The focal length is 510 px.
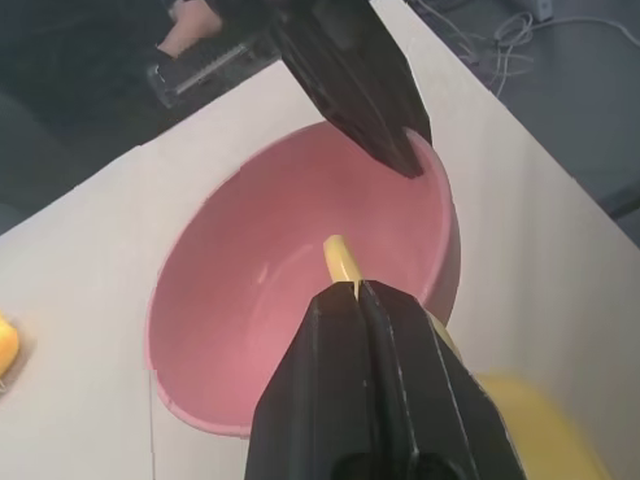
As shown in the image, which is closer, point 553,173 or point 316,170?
point 316,170

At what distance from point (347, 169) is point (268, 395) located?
152 mm

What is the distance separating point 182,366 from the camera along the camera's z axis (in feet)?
0.62

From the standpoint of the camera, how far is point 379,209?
202mm

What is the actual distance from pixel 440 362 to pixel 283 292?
155 mm

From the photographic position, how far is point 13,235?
32.03 inches

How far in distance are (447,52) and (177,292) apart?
39.7cm

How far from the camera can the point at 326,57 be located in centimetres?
17.3

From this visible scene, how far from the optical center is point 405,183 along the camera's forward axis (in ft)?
0.63

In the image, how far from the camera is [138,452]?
0.41 meters

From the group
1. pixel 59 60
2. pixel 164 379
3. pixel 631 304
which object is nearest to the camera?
pixel 164 379

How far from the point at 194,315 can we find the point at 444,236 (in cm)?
11.6

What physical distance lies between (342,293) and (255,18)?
119 mm

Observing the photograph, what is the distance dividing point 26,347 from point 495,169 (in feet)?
1.80

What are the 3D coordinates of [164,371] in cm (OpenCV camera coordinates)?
(-5.6, 4.7, 18.3)

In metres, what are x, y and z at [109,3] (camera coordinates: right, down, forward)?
(-0.369, -0.416, 0.919)

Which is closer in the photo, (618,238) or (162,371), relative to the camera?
(162,371)

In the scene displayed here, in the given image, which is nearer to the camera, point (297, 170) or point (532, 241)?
point (297, 170)

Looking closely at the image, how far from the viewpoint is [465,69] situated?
474 millimetres

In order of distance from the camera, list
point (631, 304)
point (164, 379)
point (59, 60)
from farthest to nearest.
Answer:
point (59, 60)
point (631, 304)
point (164, 379)

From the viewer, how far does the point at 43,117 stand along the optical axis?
950 millimetres

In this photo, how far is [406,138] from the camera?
18.6 cm

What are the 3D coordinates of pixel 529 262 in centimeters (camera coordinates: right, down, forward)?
(13.7, 1.5, 33.6)
